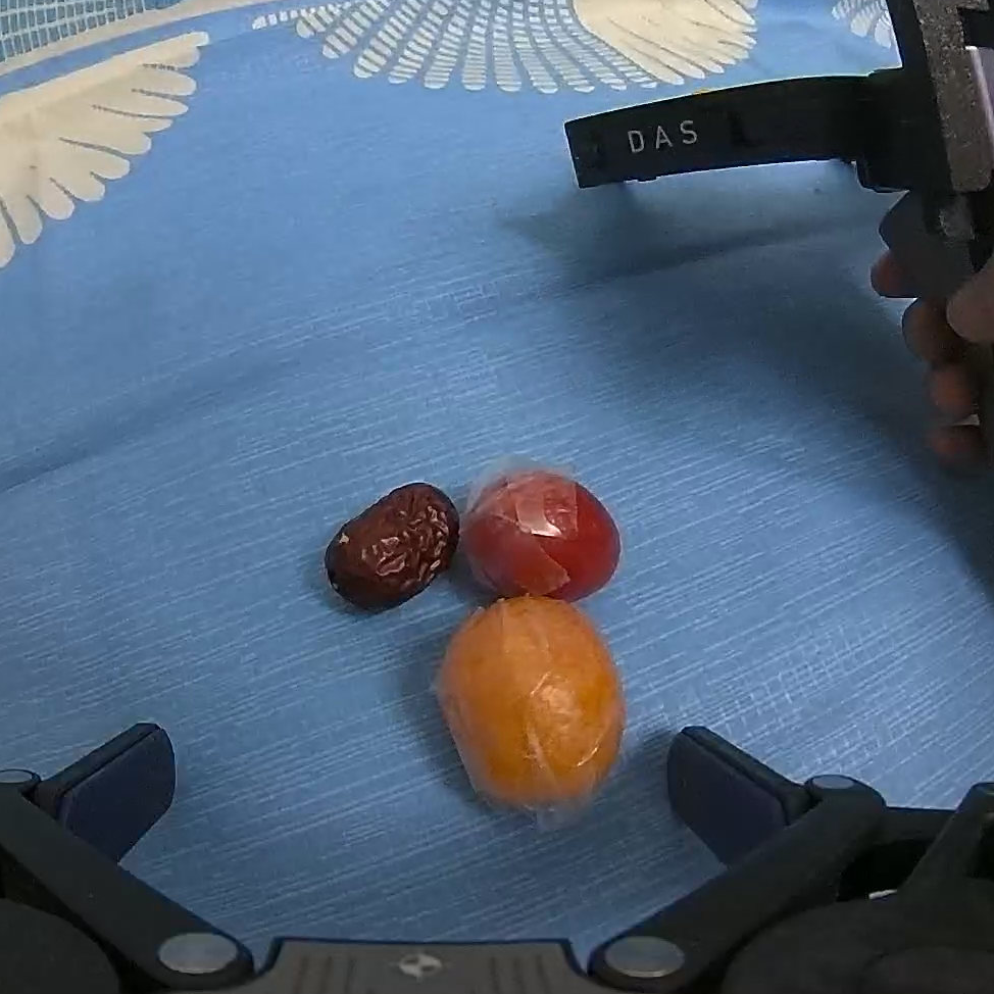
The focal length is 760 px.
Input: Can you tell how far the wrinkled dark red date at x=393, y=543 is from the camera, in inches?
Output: 6.3 inches
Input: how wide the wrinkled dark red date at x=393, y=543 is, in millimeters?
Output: 22 millimeters
